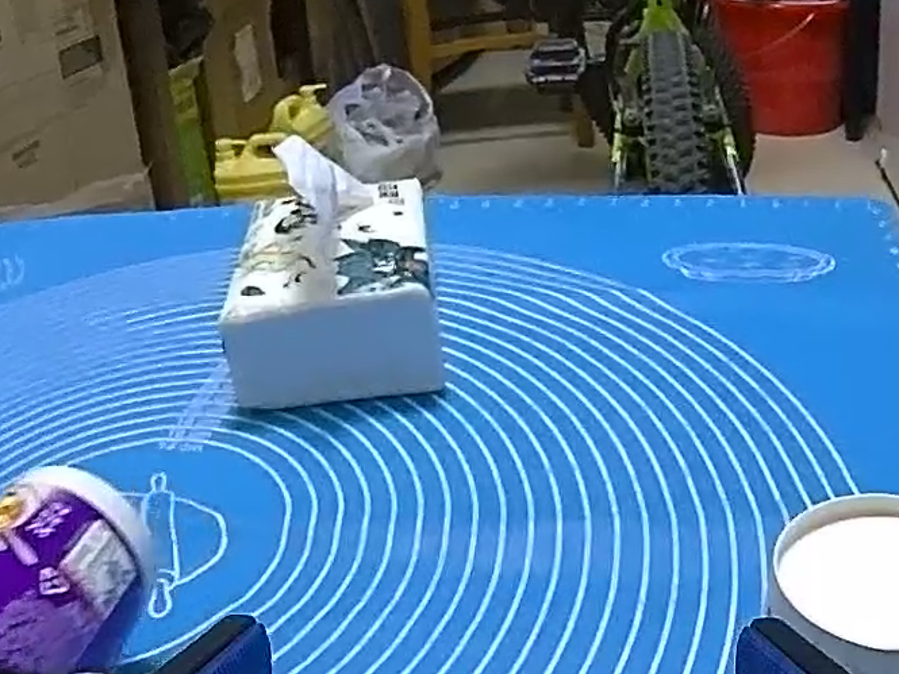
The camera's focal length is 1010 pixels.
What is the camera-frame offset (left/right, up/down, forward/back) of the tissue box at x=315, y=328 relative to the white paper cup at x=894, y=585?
left 16.0 cm, up 6.8 cm, forward 20.3 cm
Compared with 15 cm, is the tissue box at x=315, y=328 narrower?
yes
